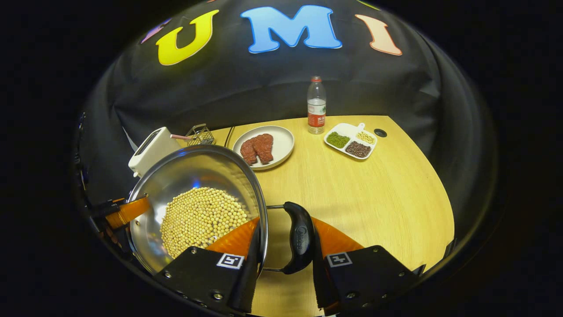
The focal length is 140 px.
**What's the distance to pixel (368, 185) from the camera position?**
31.3 cm

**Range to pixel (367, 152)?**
37.3 cm

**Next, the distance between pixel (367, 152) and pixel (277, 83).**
42.8 cm

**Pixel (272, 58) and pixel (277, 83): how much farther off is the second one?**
8.5 cm

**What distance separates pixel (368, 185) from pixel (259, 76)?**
55.1 cm

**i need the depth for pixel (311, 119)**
45.7 cm

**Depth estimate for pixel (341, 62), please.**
37.1 cm

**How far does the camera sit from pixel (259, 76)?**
44.2 cm

